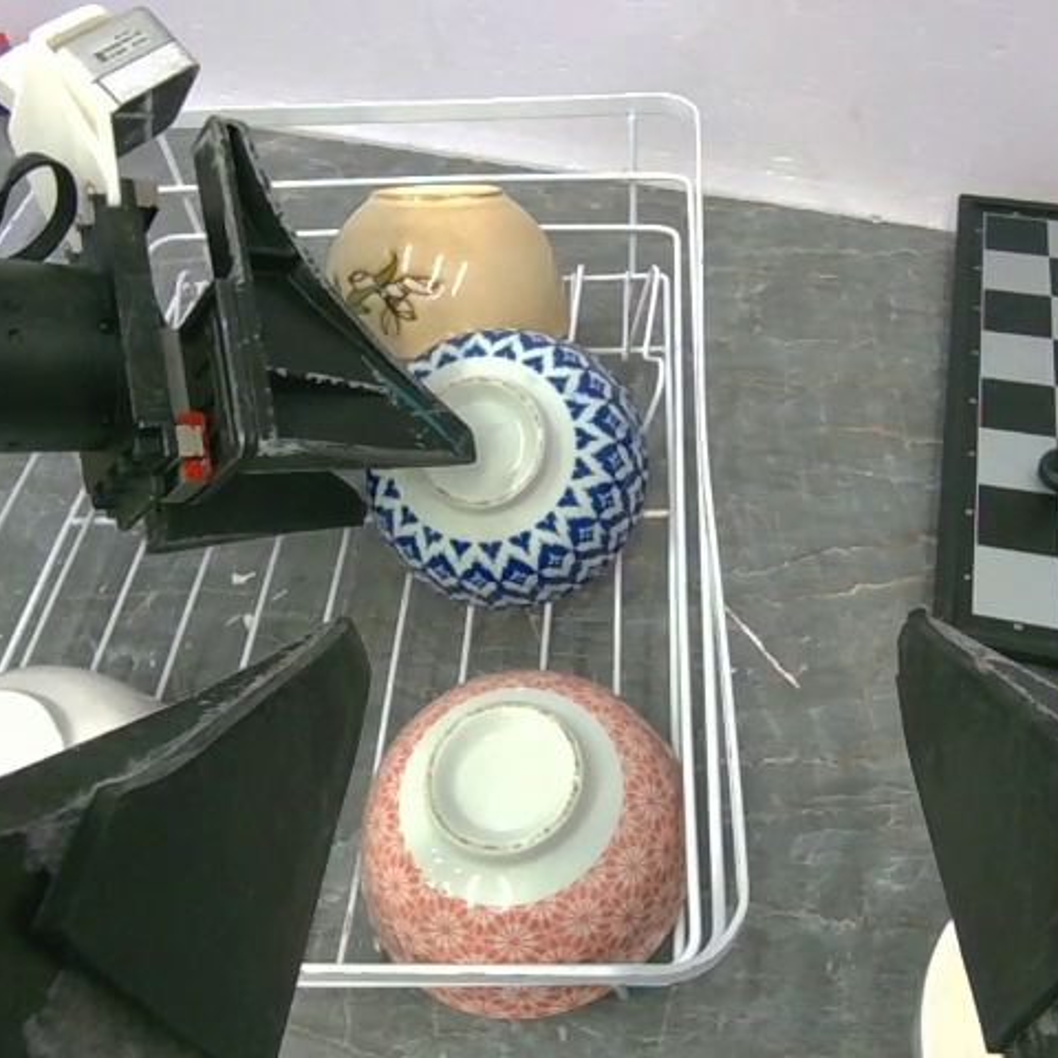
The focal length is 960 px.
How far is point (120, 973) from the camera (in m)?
0.079
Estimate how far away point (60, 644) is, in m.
0.415
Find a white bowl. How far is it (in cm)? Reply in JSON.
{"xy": [23, 715], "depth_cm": 30.4}
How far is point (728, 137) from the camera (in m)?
0.610
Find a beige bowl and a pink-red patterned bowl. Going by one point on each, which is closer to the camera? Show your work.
Beige bowl: at (446, 270), depth ≈ 39.8 cm
Pink-red patterned bowl: at (523, 810), depth ≈ 28.0 cm
Comparison: 28.0 < 39.8
Closer: pink-red patterned bowl
